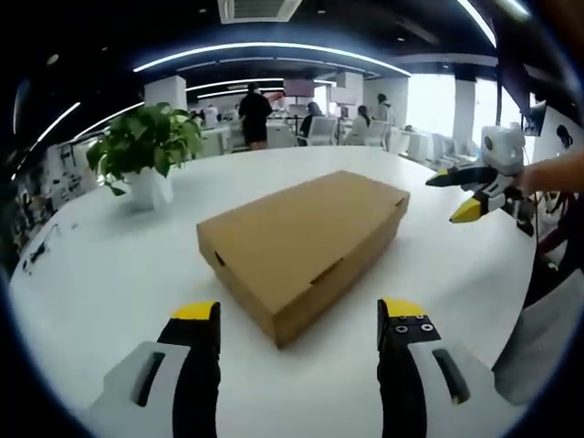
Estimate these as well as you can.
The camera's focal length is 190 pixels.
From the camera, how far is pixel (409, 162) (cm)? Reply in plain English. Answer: The estimated depth of pixel (409, 162) from the camera is 86 cm.
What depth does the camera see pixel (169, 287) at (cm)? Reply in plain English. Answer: Measured from the camera, pixel (169, 287) is 23 cm away.
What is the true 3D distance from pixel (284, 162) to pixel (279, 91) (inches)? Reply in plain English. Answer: The estimated distance from pixel (279, 91) to pixel (284, 162) is 245 in.
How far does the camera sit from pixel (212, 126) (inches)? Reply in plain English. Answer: The camera is separated from pixel (212, 126) by 177 in.
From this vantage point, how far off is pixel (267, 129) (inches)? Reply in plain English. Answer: Pixel (267, 129) sits 108 in from the camera.
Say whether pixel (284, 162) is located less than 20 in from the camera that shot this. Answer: No
